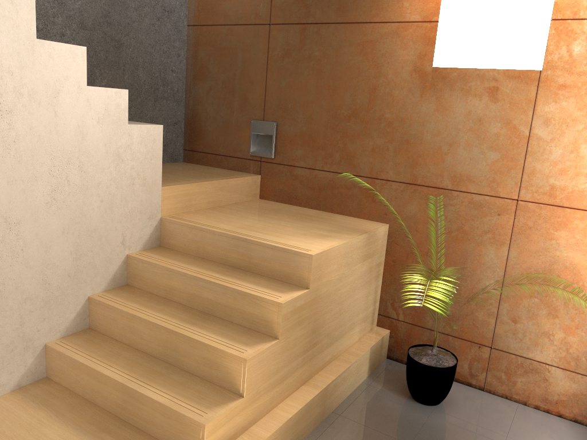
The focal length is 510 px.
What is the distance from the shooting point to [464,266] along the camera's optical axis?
3114mm

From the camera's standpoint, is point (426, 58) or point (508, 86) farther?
point (426, 58)

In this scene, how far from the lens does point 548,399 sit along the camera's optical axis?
296 centimetres

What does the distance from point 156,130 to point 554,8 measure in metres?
2.24

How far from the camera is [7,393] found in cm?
240

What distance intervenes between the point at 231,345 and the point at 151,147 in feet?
4.11

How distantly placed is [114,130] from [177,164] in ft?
4.72

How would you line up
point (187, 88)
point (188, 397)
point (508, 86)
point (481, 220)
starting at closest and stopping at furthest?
point (188, 397) → point (508, 86) → point (481, 220) → point (187, 88)

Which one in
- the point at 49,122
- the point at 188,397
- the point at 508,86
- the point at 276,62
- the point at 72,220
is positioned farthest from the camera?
the point at 276,62

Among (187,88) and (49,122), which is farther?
(187,88)

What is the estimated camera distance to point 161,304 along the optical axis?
8.72 ft

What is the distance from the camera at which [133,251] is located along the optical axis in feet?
9.50

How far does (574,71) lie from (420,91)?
0.82 meters

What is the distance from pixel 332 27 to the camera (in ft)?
11.0

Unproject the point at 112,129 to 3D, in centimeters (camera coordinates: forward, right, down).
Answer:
(262, -94, -47)

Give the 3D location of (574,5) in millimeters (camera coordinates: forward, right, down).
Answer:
(2620, 1446, -1107)

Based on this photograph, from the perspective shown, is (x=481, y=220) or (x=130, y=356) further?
(x=481, y=220)

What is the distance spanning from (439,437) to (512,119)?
178 cm

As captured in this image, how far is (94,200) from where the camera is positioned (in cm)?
261

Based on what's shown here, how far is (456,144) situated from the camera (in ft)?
9.96

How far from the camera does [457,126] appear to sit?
119 inches

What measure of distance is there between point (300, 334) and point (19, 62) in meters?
1.76

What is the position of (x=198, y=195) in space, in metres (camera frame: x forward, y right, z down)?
(3.27, -0.61, -0.16)
